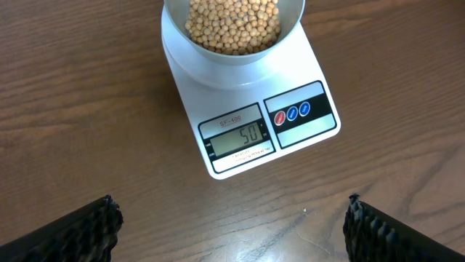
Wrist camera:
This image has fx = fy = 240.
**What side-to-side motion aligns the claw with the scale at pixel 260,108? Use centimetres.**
Right: 2.8 centimetres.

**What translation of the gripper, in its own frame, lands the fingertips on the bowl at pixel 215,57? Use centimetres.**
Left: 1.6 centimetres, then up: 4.1 centimetres, then forward: 13.5 centimetres.

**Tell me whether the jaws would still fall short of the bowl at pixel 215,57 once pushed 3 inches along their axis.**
Yes.

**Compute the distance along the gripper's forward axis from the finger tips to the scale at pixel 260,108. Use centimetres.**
16.7 centimetres.

